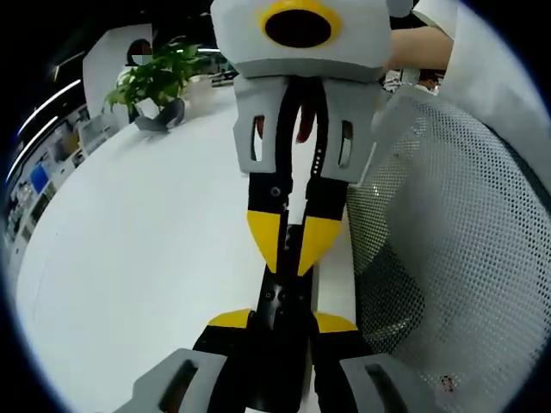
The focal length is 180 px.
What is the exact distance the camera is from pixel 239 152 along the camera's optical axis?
98 mm

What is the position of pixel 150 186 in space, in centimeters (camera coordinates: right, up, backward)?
(-21.7, 5.7, -23.1)

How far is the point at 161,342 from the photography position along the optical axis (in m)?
0.098

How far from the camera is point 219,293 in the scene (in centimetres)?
13.4

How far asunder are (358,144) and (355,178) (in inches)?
0.76

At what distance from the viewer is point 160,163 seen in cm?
27.9

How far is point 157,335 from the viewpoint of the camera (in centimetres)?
10.2

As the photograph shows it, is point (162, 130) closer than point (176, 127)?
Yes

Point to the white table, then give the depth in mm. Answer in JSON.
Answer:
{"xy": [156, 258], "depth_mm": 151}

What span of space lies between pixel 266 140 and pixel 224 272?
0.368ft

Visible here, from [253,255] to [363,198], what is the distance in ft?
0.513

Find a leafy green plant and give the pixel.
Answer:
[156, 73]

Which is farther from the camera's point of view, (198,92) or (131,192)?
(198,92)

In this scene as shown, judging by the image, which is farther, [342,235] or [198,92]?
[198,92]

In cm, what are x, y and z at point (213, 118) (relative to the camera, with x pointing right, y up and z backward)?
(-21.2, 30.6, -44.6)

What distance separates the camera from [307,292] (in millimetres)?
120

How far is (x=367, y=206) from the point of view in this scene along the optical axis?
0.213m

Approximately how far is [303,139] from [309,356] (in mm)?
167

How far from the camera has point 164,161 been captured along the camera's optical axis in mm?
282
